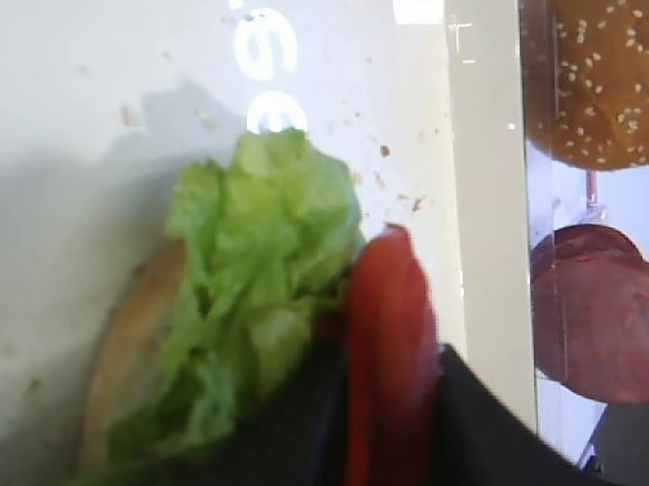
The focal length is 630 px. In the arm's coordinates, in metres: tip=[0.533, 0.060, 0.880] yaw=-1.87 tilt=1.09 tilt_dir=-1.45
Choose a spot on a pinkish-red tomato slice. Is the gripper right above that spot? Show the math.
Pinkish-red tomato slice: at (387, 389)
Spot straight below the gripper: (233, 368)
Gap right in the picture ~ -0.020 m (as if seen from straight overhead; perspective puts the point's pixel right of the landing spot)
Gap up in the picture ~ 0.005 m (as if seen from straight overhead; perspective puts the point's pixel below the landing spot)
Picture right, in the arm's axes = (cos(yaw), sin(yaw)) = (cos(-1.87), sin(-1.87)) = (-0.295, -0.956)
Picture up, in the arm's axes = (-sin(yaw), cos(yaw)) = (0.956, -0.295)
Move = gap right * picture right + gap up * picture up = -0.020 * (-0.295, -0.956) + 0.005 * (0.956, -0.295) = (0.011, 0.018) m
Target = tip + move = (0.533, 0.060) + (0.011, 0.018) = (0.544, 0.078) m
Distance to move = sqrt(0.011**2 + 0.018**2) = 0.021 m
Lined up (within 0.02 m)? 0.021 >= 0.02, so no
